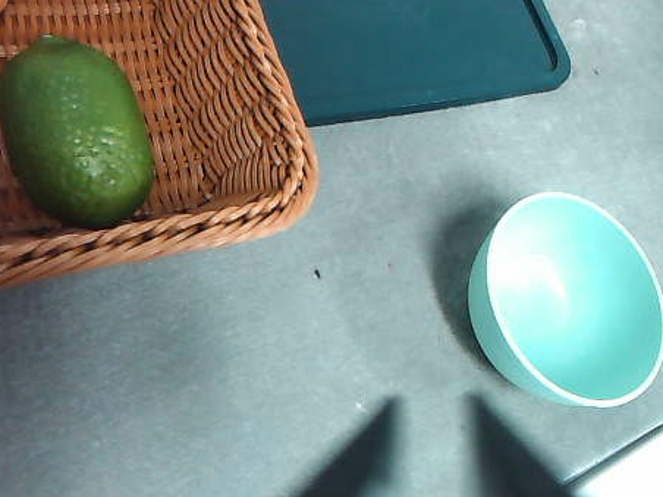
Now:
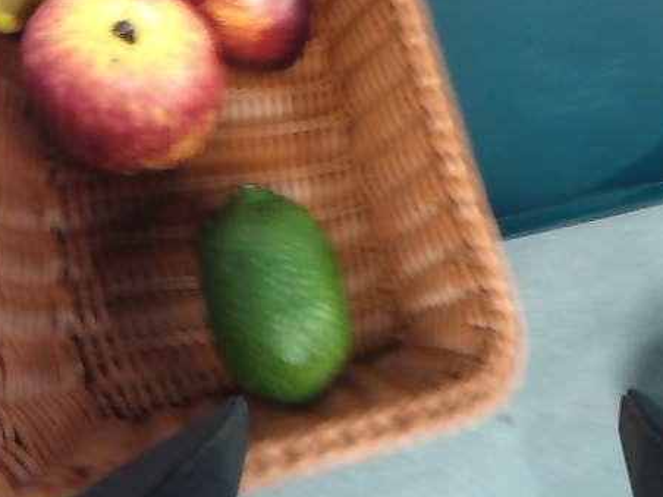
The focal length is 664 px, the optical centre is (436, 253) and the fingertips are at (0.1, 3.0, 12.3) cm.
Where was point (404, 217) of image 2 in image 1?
[209, 82]
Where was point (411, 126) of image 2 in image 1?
out of view
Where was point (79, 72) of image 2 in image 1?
out of view
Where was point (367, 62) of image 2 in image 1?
out of view
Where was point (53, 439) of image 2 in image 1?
out of view
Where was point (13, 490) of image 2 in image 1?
out of view
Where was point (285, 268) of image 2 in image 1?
[82, 90]
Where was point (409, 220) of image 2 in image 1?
[214, 83]
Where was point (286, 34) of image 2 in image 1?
out of view
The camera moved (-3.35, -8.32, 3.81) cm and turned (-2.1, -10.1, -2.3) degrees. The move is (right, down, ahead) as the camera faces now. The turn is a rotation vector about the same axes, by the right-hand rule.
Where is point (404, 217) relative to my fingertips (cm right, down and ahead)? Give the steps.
In image 1: (209, 82)
Lens distortion: small
Without the rotation = (209, 82) rotated by (2.1, 10.1, 2.3) degrees = (339, 57)
Parallax in y = 57 - 217 = -160 px
Pixels from centre = 57 - 253 = -196 px
Depth = (focal length · move down - pixels from centre · move ahead) / parallax = (664 · (-8.32) - (-196) · 3.81) / (-160) = (-5524.48 - (-746.76)) / (-160) = -4777.72 / (-160) = 29.9 cm
Right of the camera = (x - centre x) · depth / focal length = (404 - 436) · 29.9 / 664 = -1.4 cm
Down from the camera = (y - centre y) · depth / focal length = (217 - 253) · 29.9 / 664 = -1.6 cm
From the fingertips = (right, down, depth) - fingertips = (-1.4, -1.6, 29.9) - (0.1, 3.0, 12.3) = (-1.5, -4.6, 17.6) cm
Between the fingers? no
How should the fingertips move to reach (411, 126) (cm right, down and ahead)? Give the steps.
In image 1: out of view, so can't triangulate
Estimated depth ≈ 29.6 cm
Right of the camera = (x - centre x) · depth / focal length = (411 - 436) · 29.6 / 664 = -1.1 cm
Down from the camera = (y - centre y) · depth / focal length = (126 - 253) · 29.6 / 664 = -5.7 cm
From the fingertips = (right, down, depth) - fingertips = (-1.1, -5.7, 29.6) - (0.1, 3.0, 12.3) = (-1.2, -8.7, 17.3) cm
Between the fingers? no
